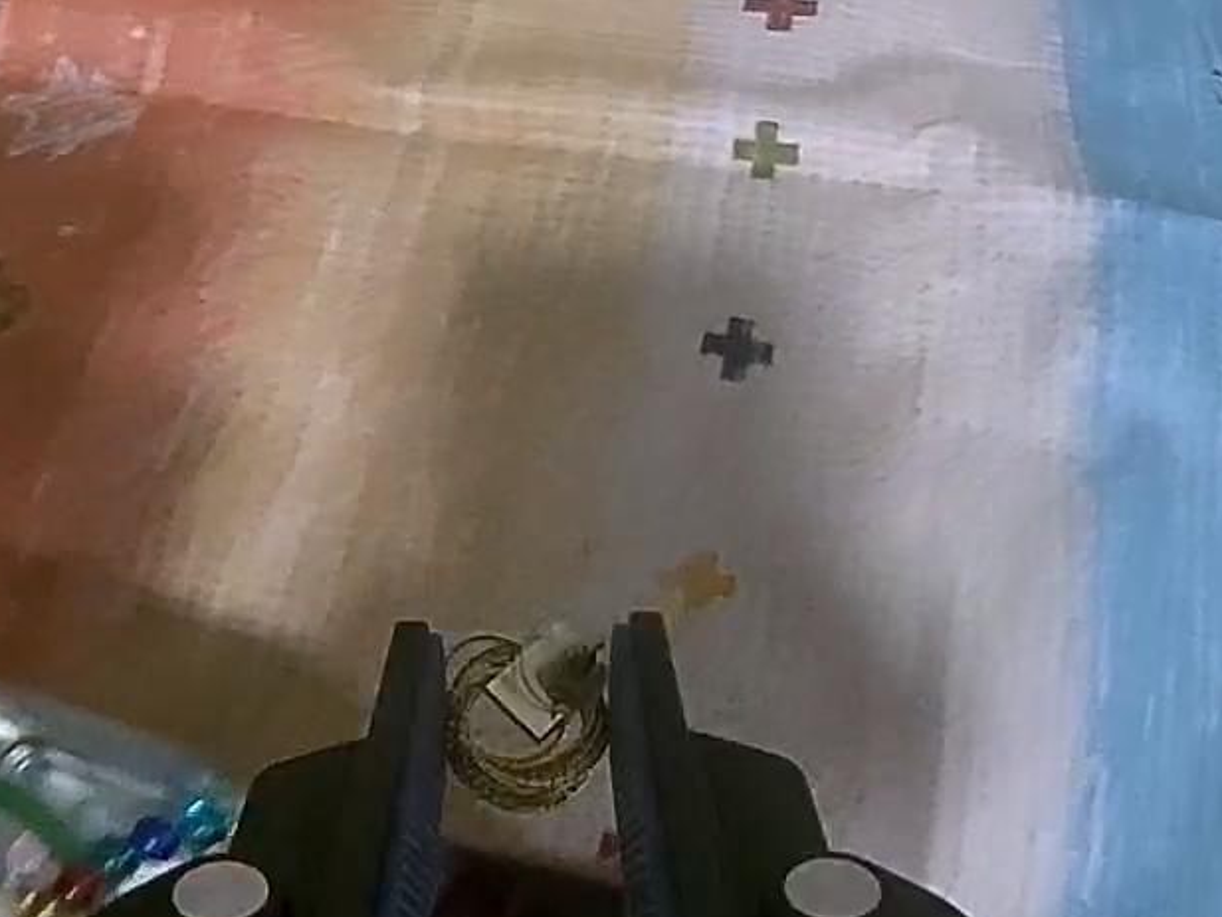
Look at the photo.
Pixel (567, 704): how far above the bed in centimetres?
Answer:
11.5
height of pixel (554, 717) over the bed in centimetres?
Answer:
11.5
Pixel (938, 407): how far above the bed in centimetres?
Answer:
0.0
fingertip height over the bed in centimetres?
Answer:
10.6
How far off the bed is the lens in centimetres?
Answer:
23.6
